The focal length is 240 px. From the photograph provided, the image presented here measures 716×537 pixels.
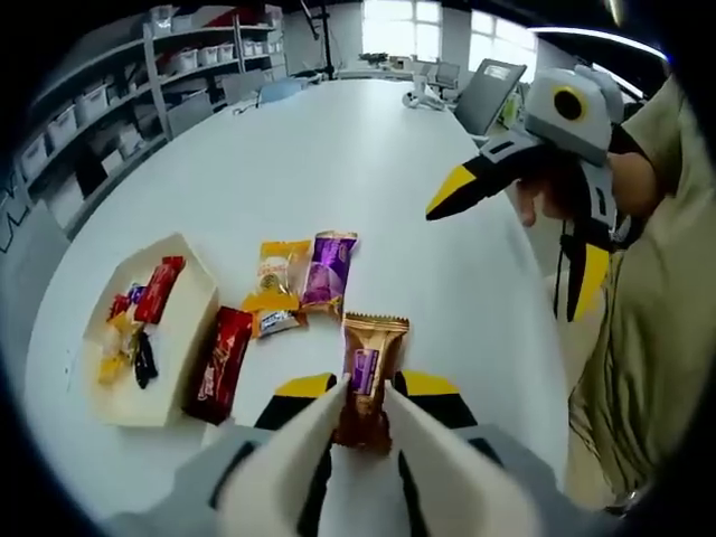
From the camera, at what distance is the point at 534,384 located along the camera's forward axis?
127 millimetres

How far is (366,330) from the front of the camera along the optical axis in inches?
5.79

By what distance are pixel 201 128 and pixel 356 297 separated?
42.02 inches

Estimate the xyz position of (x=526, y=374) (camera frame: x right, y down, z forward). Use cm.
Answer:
(12.3, 7.9, 13.3)

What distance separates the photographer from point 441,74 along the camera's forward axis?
298.3 cm

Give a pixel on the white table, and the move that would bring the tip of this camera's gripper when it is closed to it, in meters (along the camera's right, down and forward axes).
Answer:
(358, 168), offset (-0.004, -0.192, 0.187)

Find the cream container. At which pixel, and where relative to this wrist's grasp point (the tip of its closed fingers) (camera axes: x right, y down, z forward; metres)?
[185,324], offset (-0.150, -0.003, 0.032)

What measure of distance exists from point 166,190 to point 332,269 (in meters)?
0.436

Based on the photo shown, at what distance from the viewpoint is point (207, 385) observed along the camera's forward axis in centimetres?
12.1

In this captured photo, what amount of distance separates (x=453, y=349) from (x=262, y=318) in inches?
5.48

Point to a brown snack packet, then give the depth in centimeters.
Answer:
(363, 378), 12.5 centimeters

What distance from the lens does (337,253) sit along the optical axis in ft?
0.622

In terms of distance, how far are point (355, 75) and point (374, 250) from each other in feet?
10.170

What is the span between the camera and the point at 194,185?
327 millimetres

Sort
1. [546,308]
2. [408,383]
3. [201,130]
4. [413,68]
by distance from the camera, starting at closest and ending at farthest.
[408,383] < [546,308] < [201,130] < [413,68]

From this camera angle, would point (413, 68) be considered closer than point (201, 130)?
No

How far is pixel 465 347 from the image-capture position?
15.2 centimetres

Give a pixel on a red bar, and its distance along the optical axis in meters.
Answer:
[220,364], 0.132 meters

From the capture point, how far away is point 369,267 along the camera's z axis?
199 mm

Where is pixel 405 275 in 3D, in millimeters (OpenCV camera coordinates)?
(35, 5, 193)
